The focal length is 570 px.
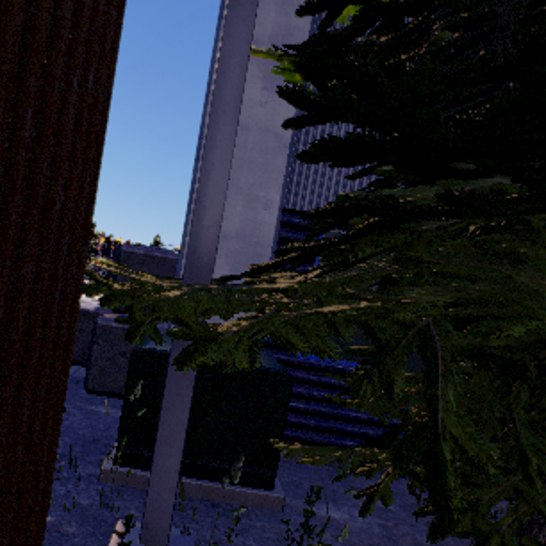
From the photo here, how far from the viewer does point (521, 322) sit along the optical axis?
1766 mm

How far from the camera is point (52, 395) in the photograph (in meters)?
1.87

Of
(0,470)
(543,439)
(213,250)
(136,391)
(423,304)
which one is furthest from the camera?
(136,391)

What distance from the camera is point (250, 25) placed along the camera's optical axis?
3476mm

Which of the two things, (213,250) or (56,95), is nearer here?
(56,95)

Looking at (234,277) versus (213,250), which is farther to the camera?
(234,277)

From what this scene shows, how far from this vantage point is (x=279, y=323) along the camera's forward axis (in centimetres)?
286

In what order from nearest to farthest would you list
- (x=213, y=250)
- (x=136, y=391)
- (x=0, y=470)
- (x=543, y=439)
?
(x=0, y=470)
(x=543, y=439)
(x=213, y=250)
(x=136, y=391)

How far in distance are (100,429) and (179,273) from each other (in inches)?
73.4

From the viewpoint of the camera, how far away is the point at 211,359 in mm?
2498

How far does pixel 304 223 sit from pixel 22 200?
515cm

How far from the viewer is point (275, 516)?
14.1ft

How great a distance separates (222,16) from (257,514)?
486cm

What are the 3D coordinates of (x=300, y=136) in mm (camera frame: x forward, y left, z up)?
(6403, -260, 1436)

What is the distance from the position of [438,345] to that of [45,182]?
199cm

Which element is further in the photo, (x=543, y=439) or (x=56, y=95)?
(x=543, y=439)

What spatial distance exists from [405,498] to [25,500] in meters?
4.52

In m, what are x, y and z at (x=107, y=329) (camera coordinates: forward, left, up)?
(6.91, 2.08, -0.72)

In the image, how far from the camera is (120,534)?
2.14m

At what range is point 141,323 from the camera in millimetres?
2573

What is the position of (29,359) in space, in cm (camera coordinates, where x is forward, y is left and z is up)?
(154, 70, -25)

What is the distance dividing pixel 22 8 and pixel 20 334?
0.76m

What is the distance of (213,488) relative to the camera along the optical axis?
14.4 ft
